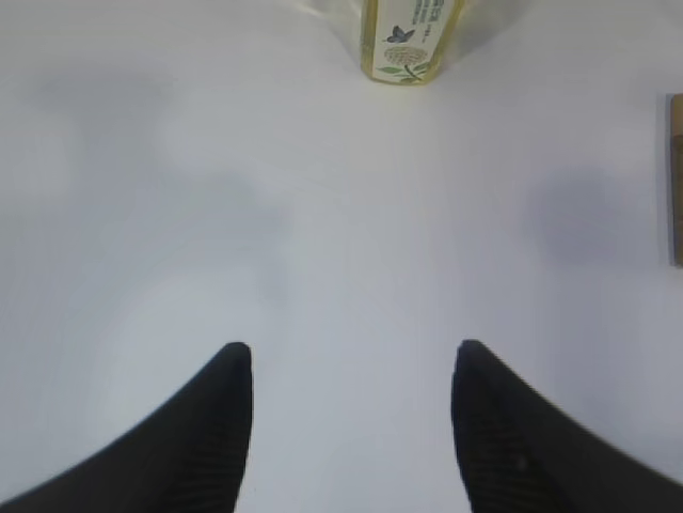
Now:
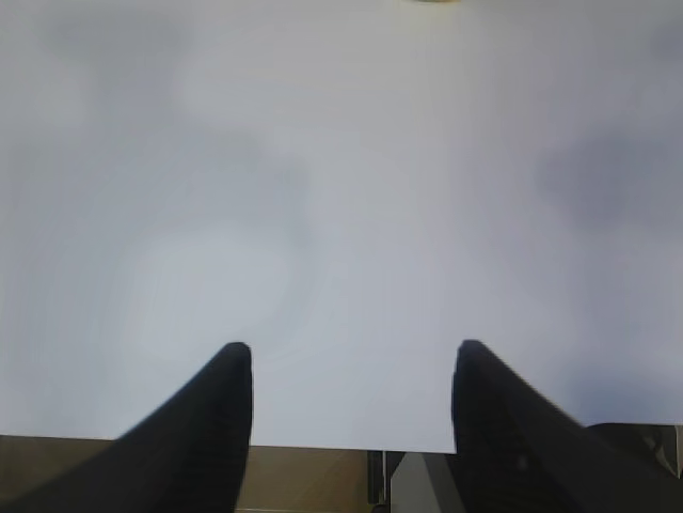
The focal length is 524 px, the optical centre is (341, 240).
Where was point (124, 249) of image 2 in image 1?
[101, 318]
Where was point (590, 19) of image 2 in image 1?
[545, 102]
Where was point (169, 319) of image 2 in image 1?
[143, 389]
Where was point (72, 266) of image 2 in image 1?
[47, 336]
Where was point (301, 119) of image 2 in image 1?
[279, 191]
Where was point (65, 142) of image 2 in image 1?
[47, 213]
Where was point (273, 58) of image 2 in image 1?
[253, 134]
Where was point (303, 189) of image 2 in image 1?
[280, 258]
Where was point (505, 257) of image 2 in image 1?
[475, 323]
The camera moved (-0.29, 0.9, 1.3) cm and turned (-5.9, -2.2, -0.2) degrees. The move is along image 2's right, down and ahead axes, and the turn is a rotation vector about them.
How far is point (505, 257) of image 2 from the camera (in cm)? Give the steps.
Match in image 1: (475, 323)
Lens distortion: small
Corrected for the turn = (475, 323) rotated by (5.9, 2.2, 0.2) degrees = (495, 269)
Parallax in y = 269 - 257 = 12 px
Pixels from centre = 269 - 240 = 29 px
Depth = (focal length * move down - pixels from centre * move ahead) / parallax = (524 * 0.9 - 29 * 1.3) / 12 = (471.6 - 37.7) / 12 = 433.9 / 12 = 36.2 cm
